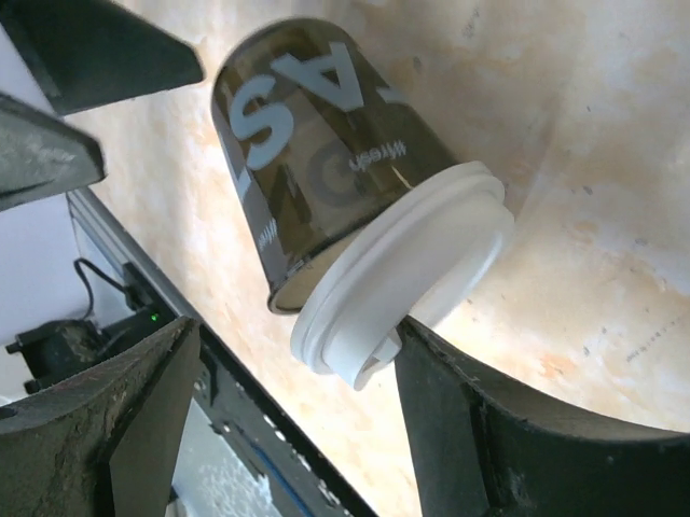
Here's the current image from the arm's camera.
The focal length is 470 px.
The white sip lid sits 4.9 inches from the camera.
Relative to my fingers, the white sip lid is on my right.
